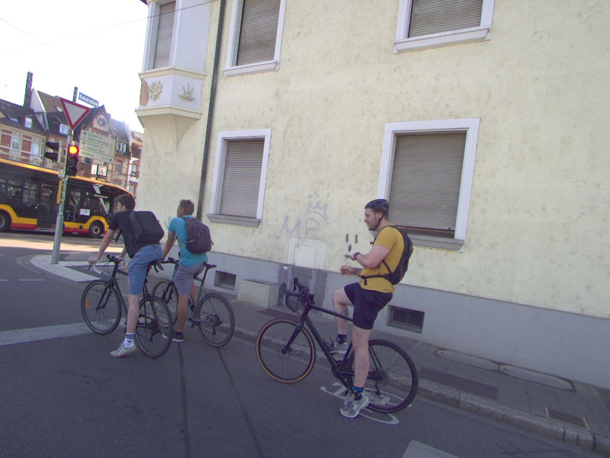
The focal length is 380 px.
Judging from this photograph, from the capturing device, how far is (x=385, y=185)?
22.6ft

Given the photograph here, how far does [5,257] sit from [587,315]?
512 inches

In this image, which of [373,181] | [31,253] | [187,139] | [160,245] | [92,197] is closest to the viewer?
[160,245]

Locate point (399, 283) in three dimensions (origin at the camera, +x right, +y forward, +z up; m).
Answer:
(0.88, 3.57, -0.49)

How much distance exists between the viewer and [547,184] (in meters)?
5.79

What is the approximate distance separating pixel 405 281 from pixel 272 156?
509 centimetres

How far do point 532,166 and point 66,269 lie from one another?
10.1m

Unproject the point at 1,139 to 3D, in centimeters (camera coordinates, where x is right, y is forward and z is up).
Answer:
(-4027, 4795, 1141)

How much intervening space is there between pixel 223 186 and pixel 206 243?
415 centimetres

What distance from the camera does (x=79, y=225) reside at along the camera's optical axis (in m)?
19.9

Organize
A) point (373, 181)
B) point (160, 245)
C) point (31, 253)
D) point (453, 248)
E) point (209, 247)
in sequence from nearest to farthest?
point (160, 245)
point (209, 247)
point (453, 248)
point (373, 181)
point (31, 253)

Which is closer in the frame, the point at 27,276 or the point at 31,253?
the point at 27,276

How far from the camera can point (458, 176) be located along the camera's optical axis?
6.51 metres

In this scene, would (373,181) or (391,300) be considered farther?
(373,181)

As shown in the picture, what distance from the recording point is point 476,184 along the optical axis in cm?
622

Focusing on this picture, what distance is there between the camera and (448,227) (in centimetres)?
651

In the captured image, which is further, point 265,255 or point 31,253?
point 31,253

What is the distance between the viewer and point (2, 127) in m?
48.0

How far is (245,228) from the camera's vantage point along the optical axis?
829 cm

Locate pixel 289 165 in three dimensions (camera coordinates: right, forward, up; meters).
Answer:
(-0.32, 7.86, 1.28)

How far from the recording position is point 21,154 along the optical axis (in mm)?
50145

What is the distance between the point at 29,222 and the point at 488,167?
64.1ft

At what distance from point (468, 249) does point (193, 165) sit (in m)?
6.40
